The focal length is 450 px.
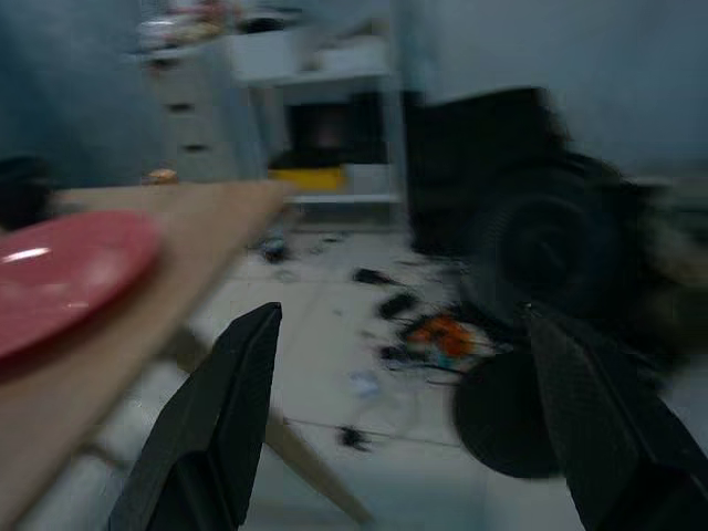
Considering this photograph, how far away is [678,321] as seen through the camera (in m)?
0.912

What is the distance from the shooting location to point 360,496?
864mm

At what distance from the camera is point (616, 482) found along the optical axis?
0.214ft

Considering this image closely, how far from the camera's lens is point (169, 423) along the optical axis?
0.215 feet

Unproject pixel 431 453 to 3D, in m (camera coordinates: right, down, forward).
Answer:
(0.159, 0.392, 0.913)

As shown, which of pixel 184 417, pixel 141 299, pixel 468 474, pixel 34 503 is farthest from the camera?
pixel 468 474

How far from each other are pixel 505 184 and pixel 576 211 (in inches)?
4.99

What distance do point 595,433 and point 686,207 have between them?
3.285 feet

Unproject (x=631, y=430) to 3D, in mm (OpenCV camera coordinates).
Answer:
(41, 25, 66)

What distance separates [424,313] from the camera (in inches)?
49.98

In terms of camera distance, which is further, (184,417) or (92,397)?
(92,397)

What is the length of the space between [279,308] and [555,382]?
6.0 cm

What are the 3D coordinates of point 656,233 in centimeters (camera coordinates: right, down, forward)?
(57.7, -5.0, 85.4)

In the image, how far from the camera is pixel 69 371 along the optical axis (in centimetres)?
24.7

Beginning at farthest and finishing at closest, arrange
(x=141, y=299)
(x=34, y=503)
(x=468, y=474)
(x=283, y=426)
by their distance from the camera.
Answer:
(x=468, y=474) > (x=283, y=426) > (x=141, y=299) > (x=34, y=503)

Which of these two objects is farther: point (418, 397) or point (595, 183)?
point (418, 397)

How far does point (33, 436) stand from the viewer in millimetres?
214

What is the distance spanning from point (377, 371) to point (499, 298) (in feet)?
1.466

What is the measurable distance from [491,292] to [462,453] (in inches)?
13.82

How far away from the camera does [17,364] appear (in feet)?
0.842

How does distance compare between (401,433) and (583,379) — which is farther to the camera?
(401,433)

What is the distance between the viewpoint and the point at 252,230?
0.357 metres
